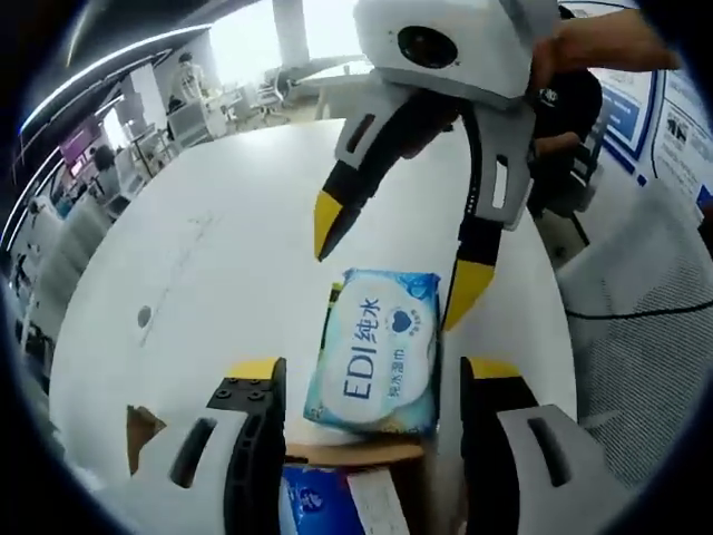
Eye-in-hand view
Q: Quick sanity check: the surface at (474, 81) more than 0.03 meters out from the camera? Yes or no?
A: Yes.
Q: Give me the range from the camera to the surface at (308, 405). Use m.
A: 0.143 meters.
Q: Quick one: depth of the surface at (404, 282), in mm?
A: 192 millimeters.
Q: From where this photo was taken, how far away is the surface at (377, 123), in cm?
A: 11.7 centimeters.
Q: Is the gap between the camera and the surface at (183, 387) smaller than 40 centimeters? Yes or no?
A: Yes.
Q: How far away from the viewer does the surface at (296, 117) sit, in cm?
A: 287.6 centimeters.
